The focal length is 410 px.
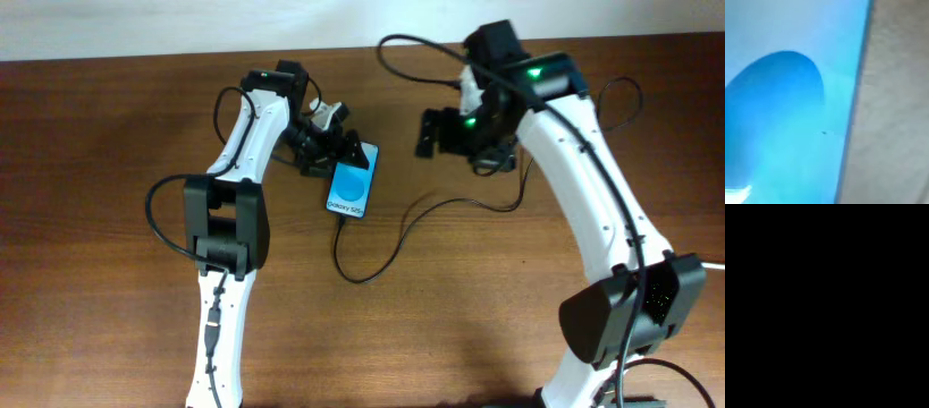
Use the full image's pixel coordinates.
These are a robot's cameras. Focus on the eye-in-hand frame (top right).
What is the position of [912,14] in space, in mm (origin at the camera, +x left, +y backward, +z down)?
(-29, -142, -30)

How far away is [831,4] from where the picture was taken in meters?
0.095

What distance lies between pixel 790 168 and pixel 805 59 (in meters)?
0.030

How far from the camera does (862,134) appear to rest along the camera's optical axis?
14.8cm

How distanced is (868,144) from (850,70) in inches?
2.00

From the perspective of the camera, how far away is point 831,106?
110 millimetres

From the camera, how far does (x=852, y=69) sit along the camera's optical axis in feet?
0.362

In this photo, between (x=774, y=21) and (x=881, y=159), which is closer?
(x=774, y=21)

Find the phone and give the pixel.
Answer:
(732, 137)

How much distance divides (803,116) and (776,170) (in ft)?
0.050

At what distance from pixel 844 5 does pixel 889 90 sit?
5.8 cm

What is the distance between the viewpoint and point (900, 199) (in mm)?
194

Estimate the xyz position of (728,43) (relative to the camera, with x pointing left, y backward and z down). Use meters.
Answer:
(0.019, -0.078, -0.011)

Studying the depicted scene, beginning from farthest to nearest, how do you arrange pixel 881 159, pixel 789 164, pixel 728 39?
pixel 881 159 → pixel 789 164 → pixel 728 39

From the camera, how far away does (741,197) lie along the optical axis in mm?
97

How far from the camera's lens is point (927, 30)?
5.99 inches

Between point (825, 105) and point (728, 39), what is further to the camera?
point (825, 105)

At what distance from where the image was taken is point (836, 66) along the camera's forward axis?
4.14 inches
